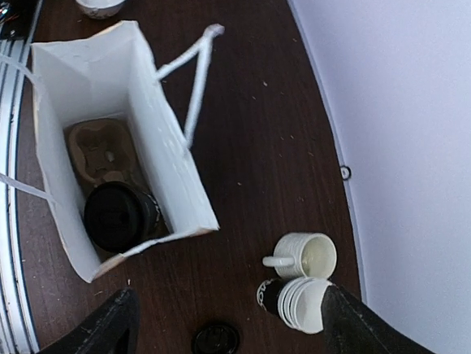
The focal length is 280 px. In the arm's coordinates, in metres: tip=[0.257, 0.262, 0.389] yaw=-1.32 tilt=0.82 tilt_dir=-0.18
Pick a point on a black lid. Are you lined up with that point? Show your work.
Black lid: pixel (218, 338)
Going straight down, the gripper lands at: (137, 255)
Offset right in the picture ≈ 0.139 m
Offset up in the picture ≈ -0.157 m
Picture right, in the arm's axes = (cos(yaw), sin(yaw)) = (cos(-1.32), sin(-1.32)) = (0.248, -0.969)
Picture up, in the arm's axes = (-sin(yaw), cos(yaw)) = (0.969, 0.248)
Move = offset right × picture right + offset up × picture up = 0.139 × (0.248, -0.969) + (-0.157) × (0.969, 0.248) = (-0.118, -0.174) m
Target = tip + move = (0.257, 0.262) + (-0.118, -0.174) = (0.139, 0.088) m
Length of the move = √((-0.118)² + (-0.174)²) = 0.210 m
Lined up (within 0.02 m)? 0.210 ≥ 0.02, so no
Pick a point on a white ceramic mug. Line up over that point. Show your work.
White ceramic mug: pixel (302, 253)
Going straight down, the gripper lands at: (137, 255)
Offset right in the picture ≈ 0.294 m
Offset up in the picture ≈ -0.001 m
Picture right, in the arm's axes = (cos(yaw), sin(yaw)) = (cos(-1.32), sin(-1.32)) = (0.248, -0.969)
Picture up, in the arm's axes = (-sin(yaw), cos(yaw)) = (0.969, 0.248)
Move = offset right × picture right + offset up × picture up = 0.294 × (0.248, -0.969) + (-0.001) × (0.969, 0.248) = (0.072, -0.285) m
Target = tip + move = (0.257, 0.262) + (0.072, -0.285) = (0.329, -0.023) m
Length of the move = √(0.072² + (-0.285)²) = 0.294 m
Already lined up (within 0.02 m)? 0.294 ≥ 0.02, so no
